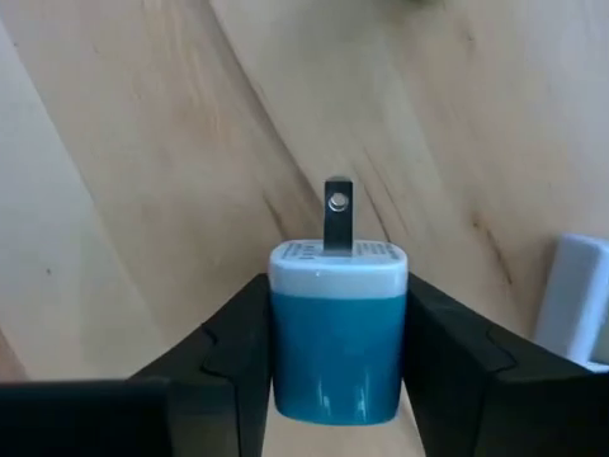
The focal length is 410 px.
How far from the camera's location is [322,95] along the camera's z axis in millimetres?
107

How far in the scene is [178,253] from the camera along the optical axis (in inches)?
4.60

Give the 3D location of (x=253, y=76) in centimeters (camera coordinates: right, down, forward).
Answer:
(-1.3, -3.9, 10.7)

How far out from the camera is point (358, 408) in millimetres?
84

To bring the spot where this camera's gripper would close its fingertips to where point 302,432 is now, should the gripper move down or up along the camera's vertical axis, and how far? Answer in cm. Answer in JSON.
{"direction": "down", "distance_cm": 4.4}

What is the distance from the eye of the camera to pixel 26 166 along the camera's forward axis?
114mm

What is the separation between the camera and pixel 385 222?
0.368ft

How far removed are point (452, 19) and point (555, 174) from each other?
4.8 cm

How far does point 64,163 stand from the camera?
0.114 meters

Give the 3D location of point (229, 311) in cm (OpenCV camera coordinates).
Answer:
(-1.5, 1.6, 8.2)

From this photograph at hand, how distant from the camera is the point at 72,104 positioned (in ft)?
0.363

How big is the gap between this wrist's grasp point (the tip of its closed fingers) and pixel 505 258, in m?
0.046

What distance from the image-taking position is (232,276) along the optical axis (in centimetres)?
11.7

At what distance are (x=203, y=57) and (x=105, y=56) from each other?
0.086 feet

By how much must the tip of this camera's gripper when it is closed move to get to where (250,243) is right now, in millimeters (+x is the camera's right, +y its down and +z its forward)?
(-25, -13, 6)

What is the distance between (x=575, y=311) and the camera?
10.0 cm

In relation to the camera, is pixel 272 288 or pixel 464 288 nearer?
pixel 272 288

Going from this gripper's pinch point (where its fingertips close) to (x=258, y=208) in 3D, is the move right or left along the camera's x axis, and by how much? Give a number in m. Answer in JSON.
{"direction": "left", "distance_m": 0.022}

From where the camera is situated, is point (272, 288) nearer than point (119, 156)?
Yes

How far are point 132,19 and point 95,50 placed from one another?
0.013 meters

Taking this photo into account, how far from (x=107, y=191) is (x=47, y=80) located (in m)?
0.033

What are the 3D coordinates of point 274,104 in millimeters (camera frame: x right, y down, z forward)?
(-8, -32, 108)

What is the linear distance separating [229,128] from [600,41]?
0.095 meters

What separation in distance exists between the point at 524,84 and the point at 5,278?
15.3 centimetres
